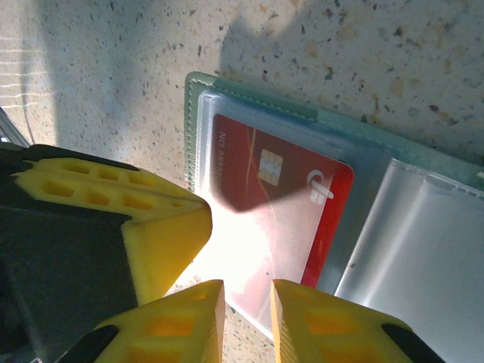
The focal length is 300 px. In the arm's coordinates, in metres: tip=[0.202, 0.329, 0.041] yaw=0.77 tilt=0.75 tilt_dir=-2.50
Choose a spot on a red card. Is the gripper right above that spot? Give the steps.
Red card: at (280, 189)
Going straight down, the gripper lands at: (287, 263)
Error right in the image ~ -0.003 m
Error up in the image ~ 0.028 m
Image right, in the arm's axes = (cos(yaw), sin(yaw)) = (cos(0.77), sin(0.77)) = (0.718, 0.696)
Image up, in the arm's axes = (-sin(yaw), cos(yaw)) = (-0.696, 0.718)
Move = error right * image right + error up * image up = -0.003 * (0.718, 0.696) + 0.028 * (-0.696, 0.718) = (-0.022, 0.018) m
Target = tip + move = (0.202, 0.329) + (-0.022, 0.018) = (0.180, 0.347) m
Distance to move = sqrt((-0.022)**2 + 0.018**2) = 0.028 m
Lined up (within 0.02 m)? 0.028 >= 0.02, so no
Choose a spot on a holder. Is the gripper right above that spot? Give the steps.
Holder: at (198, 106)
Going straight down, the gripper lands at: (287, 263)
Error right in the image ~ -0.048 m
Error up in the image ~ 0.052 m
Image right, in the arm's axes = (cos(yaw), sin(yaw)) = (cos(0.77), sin(0.77)) = (0.718, 0.696)
Image up, in the arm's axes = (-sin(yaw), cos(yaw)) = (-0.696, 0.718)
Move = error right * image right + error up * image up = -0.048 * (0.718, 0.696) + 0.052 * (-0.696, 0.718) = (-0.071, 0.004) m
Target = tip + move = (0.202, 0.329) + (-0.071, 0.004) = (0.131, 0.333) m
Distance to move = sqrt((-0.071)**2 + 0.004**2) = 0.071 m
Lined up (within 0.02 m)? 0.071 >= 0.02, so no
